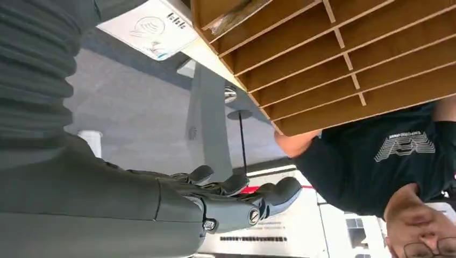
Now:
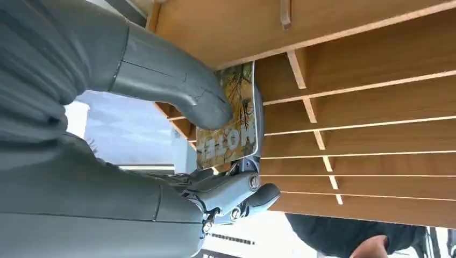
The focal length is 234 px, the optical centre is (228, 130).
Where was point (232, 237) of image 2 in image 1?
[262, 237]
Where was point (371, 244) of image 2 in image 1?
[402, 194]
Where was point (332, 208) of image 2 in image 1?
[353, 116]
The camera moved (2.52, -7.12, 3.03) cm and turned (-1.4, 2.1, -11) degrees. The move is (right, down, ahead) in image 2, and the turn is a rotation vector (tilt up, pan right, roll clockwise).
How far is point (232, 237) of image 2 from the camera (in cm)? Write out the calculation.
Match in image 1: (262, 237)
Lens distortion: small
With the camera's turn undone = (262, 237) rotated by (1.4, -2.1, 11) degrees = (233, 234)
Disparity in y = 234 − 237 = -3 px, too small to triangulate
Estimated depth ≈ 558.8 cm
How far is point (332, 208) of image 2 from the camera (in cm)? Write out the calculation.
Match in image 1: (353, 116)
Lens distortion: small
With the camera's turn undone = (353, 116) rotated by (1.4, -2.1, 11) degrees = (343, 133)
Disparity in y = 133 − 208 = -75 px
Pixels from centre = 133 − 130 = 3 px
Depth = (focal length × move down − pixels from centre × move ahead) / disparity = (234 × (-7.12) − 3 × 3.03) / (-75) = (-1666.08 − 9.09) / (-75) = -1675.17 / (-75) = 22.3 cm
